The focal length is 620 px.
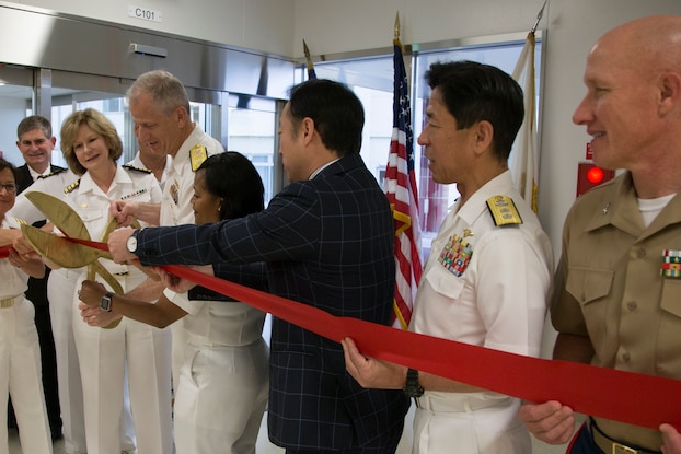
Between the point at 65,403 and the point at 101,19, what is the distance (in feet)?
8.67

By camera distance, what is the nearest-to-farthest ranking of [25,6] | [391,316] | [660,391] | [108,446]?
[660,391], [391,316], [108,446], [25,6]

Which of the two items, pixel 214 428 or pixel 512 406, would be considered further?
pixel 214 428

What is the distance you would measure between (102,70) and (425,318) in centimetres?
376

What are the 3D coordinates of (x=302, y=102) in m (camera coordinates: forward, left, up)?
(1.78, 0.11, 0.36)

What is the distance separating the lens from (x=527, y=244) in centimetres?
140

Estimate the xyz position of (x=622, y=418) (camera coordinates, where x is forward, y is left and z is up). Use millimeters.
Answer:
(1155, -524, -355)

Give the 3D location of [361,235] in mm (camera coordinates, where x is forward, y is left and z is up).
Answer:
(1717, -59, -24)

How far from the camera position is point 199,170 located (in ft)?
6.83

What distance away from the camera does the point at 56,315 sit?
133 inches

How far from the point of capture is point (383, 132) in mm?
5485

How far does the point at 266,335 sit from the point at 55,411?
201cm

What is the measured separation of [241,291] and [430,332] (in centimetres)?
60

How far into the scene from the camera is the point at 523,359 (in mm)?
1263

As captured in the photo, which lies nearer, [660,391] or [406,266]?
[660,391]

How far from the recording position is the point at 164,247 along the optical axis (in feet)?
5.90

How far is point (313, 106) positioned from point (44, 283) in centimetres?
263

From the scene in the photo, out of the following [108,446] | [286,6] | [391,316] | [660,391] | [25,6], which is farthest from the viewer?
[286,6]

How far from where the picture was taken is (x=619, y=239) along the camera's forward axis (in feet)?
4.23

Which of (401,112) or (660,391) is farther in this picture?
(401,112)

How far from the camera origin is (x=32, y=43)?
4.11m

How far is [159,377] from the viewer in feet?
9.77

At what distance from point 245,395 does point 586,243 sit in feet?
4.16
